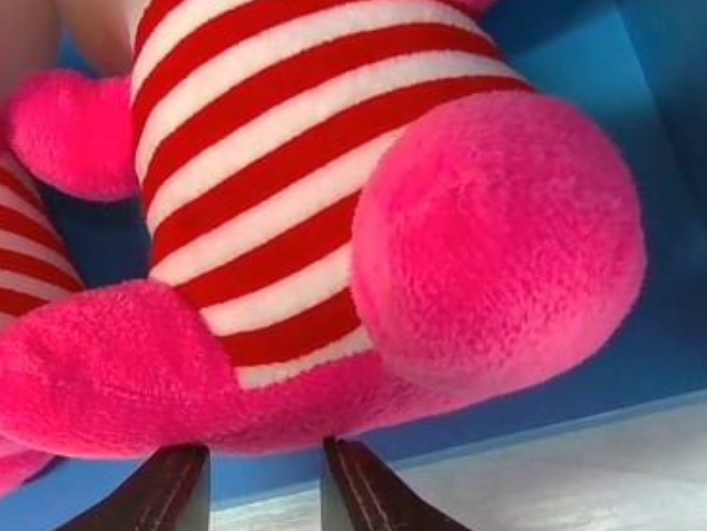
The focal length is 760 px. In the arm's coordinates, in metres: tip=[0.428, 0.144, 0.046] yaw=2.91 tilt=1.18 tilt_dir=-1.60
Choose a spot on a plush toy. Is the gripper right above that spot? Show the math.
Plush toy: pixel (394, 233)
Spot straight below the gripper: (250, 445)
Error right in the picture ~ 0.043 m
Error up in the picture ~ 0.019 m
Picture right, in the arm's axes = (cos(yaw), sin(yaw)) = (cos(2.91), sin(2.91)) = (-0.973, 0.230)
Picture up, in the arm's axes = (-sin(yaw), cos(yaw)) = (-0.230, -0.973)
Move = error right * picture right + error up * picture up = 0.043 * (-0.973, 0.230) + 0.019 * (-0.230, -0.973) = (-0.046, -0.009) m
New position = tip + move = (0.428, 0.144) + (-0.046, -0.009) = (0.382, 0.135) m
Length of the move = sqrt((-0.046)**2 + (-0.009)**2) = 0.047 m
Lined up (within 0.02 m)? 0.047 >= 0.02, so no
